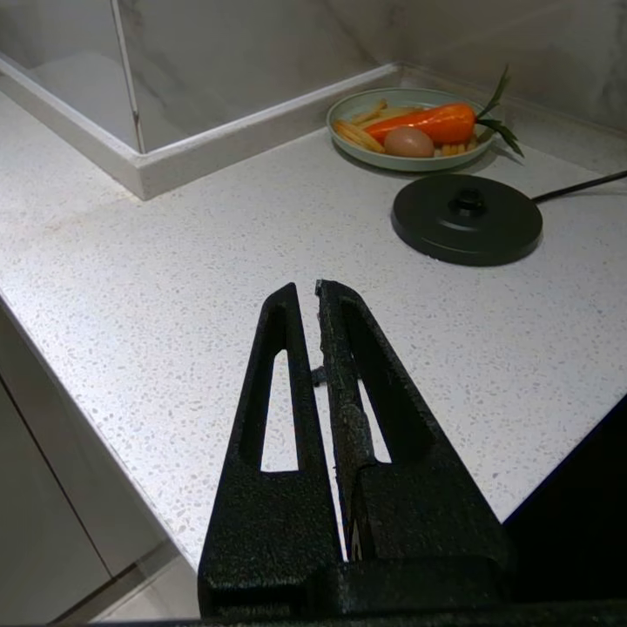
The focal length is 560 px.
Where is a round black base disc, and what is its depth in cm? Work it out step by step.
Position in the image: (467, 220)
Opposite edges: (392, 208), (541, 231)
Size in the image = sqrt((541 - 392)**2 + (231 - 208)**2) = 151 px
Physical size ~ 13.8 cm
Depth = focal length * physical size / size in the image = 560 * 13.8 / 151 = 51.2 cm
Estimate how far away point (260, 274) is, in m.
0.511
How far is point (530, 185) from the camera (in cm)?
60.6
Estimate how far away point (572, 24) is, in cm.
59.0
